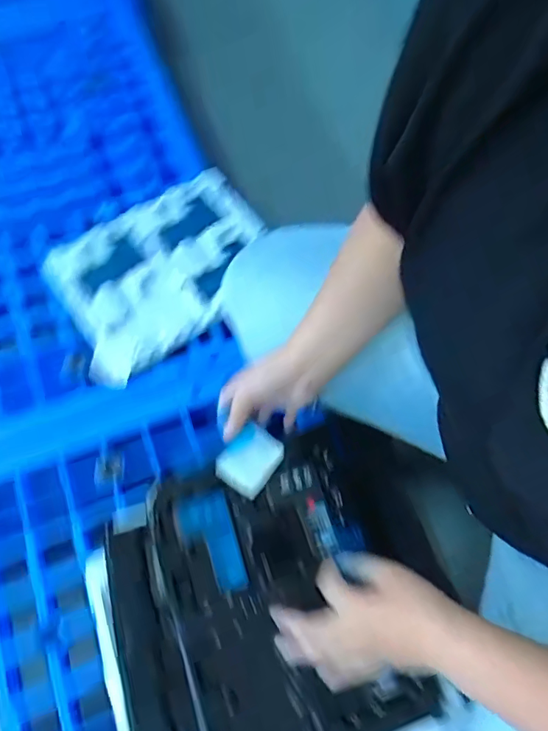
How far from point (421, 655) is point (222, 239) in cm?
55.4

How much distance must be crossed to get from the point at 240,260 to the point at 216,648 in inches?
16.23

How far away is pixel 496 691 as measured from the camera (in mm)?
339

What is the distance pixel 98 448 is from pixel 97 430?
23mm

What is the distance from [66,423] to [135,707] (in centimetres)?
31.7

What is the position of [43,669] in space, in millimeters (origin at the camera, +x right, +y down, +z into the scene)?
(-237, 312, 509)

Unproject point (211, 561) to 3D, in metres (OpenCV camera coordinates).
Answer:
(-0.063, 0.198, 0.499)

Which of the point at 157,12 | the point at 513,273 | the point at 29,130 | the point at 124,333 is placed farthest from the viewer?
the point at 157,12

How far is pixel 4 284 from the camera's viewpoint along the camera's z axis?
0.687 m

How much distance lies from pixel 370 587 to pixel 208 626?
0.569 feet

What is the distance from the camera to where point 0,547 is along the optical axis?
0.548 meters

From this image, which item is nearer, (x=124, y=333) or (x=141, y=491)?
(x=141, y=491)

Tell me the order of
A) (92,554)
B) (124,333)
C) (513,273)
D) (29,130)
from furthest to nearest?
(29,130) > (124,333) > (92,554) > (513,273)

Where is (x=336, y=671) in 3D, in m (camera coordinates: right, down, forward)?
(0.055, 0.268, 0.435)

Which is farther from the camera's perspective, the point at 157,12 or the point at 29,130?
the point at 157,12

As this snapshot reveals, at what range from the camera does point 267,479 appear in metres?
0.535

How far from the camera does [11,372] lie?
2.086ft

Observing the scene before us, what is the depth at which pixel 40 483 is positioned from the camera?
582mm

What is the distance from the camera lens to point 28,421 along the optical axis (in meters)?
0.616

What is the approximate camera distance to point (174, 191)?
739 mm

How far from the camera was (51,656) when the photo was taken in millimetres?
514

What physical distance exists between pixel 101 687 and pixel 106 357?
36.7 centimetres

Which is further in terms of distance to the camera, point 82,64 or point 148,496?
point 82,64
